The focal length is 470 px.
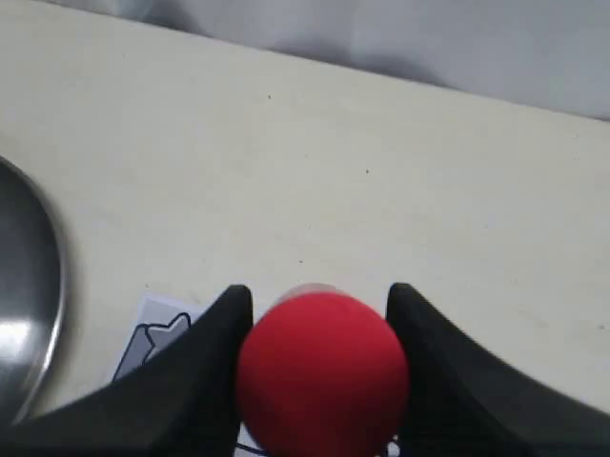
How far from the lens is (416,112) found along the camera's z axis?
1.197 ft

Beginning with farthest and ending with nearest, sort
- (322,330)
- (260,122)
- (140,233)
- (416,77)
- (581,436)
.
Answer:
(416,77) > (260,122) > (140,233) > (322,330) > (581,436)

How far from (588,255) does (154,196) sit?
298 mm

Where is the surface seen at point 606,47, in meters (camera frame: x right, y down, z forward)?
(0.204, -0.110, 0.320)

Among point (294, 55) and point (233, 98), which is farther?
point (294, 55)

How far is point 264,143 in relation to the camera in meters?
0.352

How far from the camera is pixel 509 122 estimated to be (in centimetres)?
36.2

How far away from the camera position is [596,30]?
31.1 cm

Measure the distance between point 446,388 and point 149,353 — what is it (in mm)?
254

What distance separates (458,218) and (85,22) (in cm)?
34.5

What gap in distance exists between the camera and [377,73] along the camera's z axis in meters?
0.396

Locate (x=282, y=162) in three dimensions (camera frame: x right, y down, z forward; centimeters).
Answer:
(-1.6, -3.5, 34.5)

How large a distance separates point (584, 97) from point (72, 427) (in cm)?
40.6

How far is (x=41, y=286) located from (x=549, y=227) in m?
0.336

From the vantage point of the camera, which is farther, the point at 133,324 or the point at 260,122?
the point at 260,122

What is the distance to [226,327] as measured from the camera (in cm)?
9.6

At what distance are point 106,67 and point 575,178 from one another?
36.8 cm

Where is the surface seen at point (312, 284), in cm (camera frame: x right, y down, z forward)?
(0.2, 1.9, 12.0)

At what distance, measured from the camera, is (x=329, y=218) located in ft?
1.070

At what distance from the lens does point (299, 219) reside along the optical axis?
32.6cm

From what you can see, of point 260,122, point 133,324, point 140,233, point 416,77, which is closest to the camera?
point 133,324

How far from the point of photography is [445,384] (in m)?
0.071

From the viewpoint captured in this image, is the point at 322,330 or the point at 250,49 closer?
the point at 322,330
